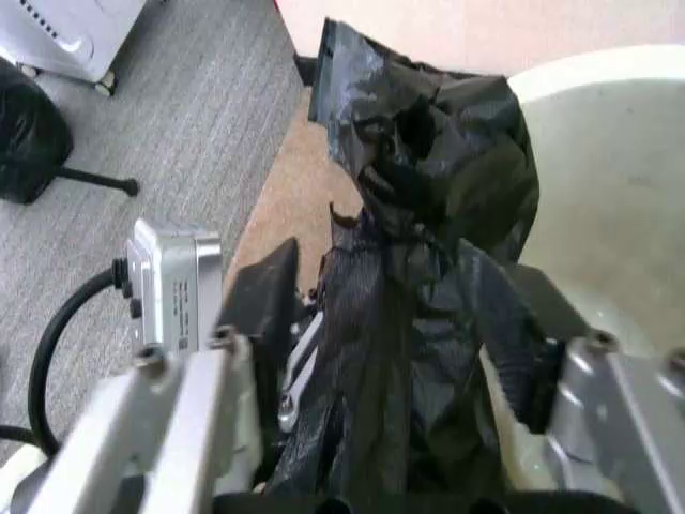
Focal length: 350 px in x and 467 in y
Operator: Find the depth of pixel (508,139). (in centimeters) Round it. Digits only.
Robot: 14
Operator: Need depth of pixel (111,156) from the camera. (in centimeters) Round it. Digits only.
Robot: 88
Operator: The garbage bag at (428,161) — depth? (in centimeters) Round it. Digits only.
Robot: 13
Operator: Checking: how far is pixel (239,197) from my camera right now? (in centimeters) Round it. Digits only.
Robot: 70
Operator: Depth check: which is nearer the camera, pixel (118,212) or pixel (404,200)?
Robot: pixel (404,200)
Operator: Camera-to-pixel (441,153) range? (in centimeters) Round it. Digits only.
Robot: 13
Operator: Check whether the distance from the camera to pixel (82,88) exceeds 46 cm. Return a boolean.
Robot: True
